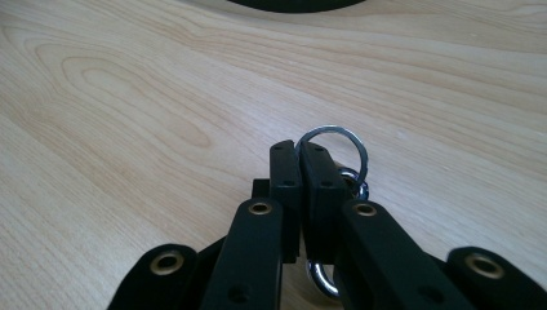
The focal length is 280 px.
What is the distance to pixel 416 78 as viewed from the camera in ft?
0.452

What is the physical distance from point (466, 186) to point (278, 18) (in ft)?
0.445

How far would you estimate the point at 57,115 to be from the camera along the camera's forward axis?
15.3 centimetres

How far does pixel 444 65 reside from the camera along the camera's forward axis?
0.457 feet

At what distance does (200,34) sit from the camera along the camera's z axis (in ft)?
0.567

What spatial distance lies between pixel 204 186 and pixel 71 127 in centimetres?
8.6

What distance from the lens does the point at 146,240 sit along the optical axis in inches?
4.45

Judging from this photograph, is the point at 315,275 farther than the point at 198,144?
No

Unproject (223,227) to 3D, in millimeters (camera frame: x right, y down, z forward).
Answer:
(-19, 29, 112)

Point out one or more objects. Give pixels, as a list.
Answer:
- key ring [336,151]

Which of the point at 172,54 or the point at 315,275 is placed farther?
the point at 172,54

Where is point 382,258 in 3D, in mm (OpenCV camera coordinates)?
(22, 21, 56)

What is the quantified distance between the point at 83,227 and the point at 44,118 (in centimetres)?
7.7

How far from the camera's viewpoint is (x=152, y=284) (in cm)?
5.3

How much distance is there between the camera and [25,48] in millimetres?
187

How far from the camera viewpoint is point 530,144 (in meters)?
0.115

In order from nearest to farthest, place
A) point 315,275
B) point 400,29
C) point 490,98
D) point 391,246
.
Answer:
point 391,246 < point 315,275 < point 490,98 < point 400,29

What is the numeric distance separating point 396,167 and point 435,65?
63 mm
